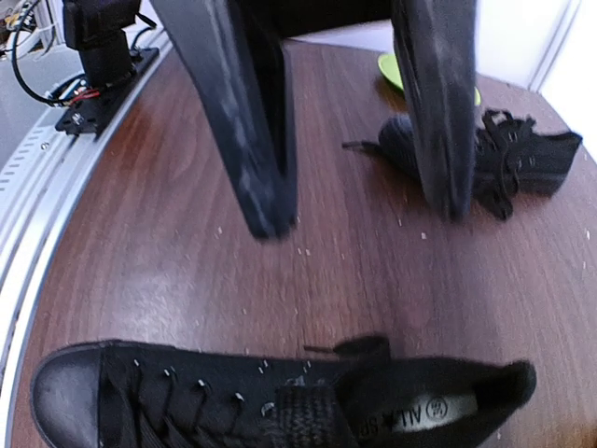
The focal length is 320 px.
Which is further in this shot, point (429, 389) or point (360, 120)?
point (360, 120)

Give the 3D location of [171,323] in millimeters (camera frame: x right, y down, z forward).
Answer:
(-81, 63, 177)

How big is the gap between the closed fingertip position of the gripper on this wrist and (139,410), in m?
0.08

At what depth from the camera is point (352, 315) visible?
7.60 inches

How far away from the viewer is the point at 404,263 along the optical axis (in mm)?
220

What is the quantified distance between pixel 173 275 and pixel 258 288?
58 millimetres

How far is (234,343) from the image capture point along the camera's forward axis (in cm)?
17.5

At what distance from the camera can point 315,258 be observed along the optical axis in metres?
0.22

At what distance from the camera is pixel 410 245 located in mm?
231

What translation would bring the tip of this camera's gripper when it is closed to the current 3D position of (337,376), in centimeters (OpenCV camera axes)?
(1.3, 1.0, 2.9)

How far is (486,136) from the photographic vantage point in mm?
249

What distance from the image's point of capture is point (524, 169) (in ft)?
0.83

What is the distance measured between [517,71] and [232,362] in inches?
28.83

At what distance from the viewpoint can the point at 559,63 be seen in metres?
0.45

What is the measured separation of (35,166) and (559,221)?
55.4 cm

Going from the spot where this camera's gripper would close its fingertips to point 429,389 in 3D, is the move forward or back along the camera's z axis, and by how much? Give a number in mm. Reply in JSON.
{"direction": "forward", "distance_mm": 31}

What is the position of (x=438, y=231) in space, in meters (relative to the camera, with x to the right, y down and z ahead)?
(0.110, 0.008, 0.241)

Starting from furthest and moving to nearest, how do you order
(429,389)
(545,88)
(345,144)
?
(545,88), (345,144), (429,389)

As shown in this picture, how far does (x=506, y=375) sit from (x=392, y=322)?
89mm

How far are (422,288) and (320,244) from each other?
0.260 feet

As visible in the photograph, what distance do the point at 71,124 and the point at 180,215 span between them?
0.19 meters

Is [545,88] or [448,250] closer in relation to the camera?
[448,250]

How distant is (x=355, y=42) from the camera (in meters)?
0.49

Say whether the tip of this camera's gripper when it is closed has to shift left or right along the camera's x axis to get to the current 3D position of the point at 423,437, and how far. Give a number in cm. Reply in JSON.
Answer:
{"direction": "right", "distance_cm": 5.1}

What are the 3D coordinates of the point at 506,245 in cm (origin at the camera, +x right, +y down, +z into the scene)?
(18.1, 2.1, 24.1)

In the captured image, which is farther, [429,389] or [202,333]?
[202,333]

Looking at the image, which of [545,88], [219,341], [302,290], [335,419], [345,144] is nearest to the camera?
[335,419]
